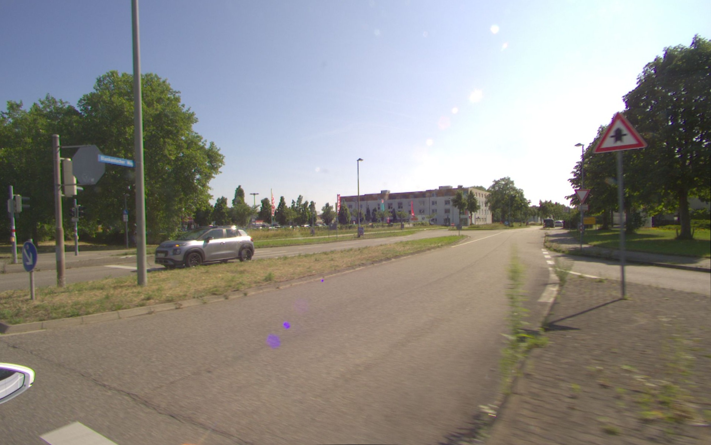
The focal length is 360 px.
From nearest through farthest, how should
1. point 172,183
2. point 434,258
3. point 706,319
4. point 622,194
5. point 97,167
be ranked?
point 706,319, point 97,167, point 434,258, point 622,194, point 172,183

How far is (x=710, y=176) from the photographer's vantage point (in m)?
19.8

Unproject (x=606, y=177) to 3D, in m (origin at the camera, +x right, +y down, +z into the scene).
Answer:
(22.22, -4.42, 32.30)

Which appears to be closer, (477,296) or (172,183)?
(477,296)

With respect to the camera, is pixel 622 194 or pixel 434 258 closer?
pixel 434 258

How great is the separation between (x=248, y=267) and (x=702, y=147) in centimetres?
2409

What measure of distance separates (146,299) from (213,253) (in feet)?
25.5

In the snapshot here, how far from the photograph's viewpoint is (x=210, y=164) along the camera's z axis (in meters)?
38.4

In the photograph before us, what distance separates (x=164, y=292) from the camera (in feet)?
26.0

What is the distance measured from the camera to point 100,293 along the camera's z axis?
7842 mm

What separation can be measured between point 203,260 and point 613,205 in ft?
116

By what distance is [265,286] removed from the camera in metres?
8.92

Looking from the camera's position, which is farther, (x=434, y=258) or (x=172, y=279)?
(x=434, y=258)

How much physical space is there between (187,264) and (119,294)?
6181 millimetres

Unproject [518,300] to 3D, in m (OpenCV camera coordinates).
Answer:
(3.36, 1.41, 7.50)

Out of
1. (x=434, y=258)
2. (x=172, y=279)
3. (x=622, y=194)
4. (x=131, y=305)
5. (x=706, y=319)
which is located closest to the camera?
(x=706, y=319)

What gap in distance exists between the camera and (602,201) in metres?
32.1

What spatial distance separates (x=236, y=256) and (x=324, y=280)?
6.85m

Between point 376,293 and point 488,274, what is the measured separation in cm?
481

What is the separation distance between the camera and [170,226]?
40400 millimetres

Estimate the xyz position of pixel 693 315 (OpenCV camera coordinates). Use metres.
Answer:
(5.44, 1.33, 5.87)

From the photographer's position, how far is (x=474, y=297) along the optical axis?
7.88 meters

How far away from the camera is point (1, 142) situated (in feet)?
123
